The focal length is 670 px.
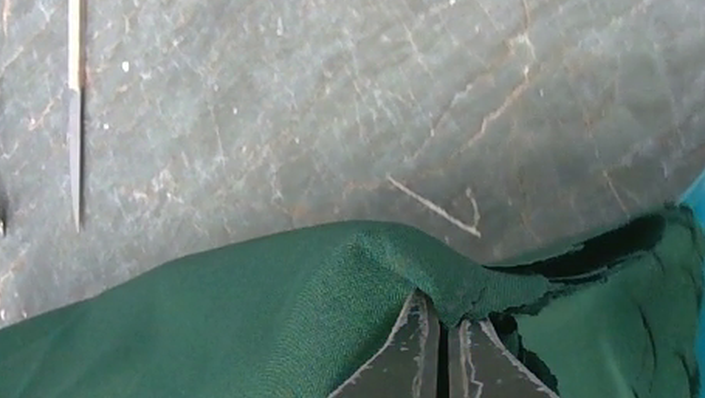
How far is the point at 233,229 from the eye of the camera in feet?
1.57

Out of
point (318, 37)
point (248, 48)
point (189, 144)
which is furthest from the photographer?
point (189, 144)

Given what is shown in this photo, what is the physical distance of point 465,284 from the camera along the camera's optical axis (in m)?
0.14

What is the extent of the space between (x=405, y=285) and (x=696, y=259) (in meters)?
0.16

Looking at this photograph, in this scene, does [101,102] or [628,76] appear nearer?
[628,76]

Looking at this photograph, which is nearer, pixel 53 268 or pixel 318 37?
pixel 318 37

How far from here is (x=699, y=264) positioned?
252 millimetres

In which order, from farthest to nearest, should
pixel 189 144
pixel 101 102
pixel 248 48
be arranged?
pixel 101 102 > pixel 189 144 > pixel 248 48

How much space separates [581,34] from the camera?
0.30m

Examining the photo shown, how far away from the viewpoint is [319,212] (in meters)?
0.42

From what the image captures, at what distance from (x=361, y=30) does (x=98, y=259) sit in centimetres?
33.2

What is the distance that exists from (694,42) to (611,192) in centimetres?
7.4

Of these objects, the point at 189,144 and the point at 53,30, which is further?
the point at 53,30

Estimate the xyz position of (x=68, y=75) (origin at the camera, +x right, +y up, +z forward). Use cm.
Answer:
(-23.7, 10.5, 61.7)

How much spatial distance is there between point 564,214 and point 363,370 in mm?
239

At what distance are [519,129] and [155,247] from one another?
322mm

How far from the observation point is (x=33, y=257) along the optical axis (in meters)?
0.68

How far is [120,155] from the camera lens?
57.0cm

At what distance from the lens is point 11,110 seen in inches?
27.15

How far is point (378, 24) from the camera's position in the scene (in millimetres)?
387

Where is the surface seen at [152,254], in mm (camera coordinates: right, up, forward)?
(-151, -44, 543)

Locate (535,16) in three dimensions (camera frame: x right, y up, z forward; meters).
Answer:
(0.090, 0.089, 0.321)

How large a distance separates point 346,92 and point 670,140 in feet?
0.64
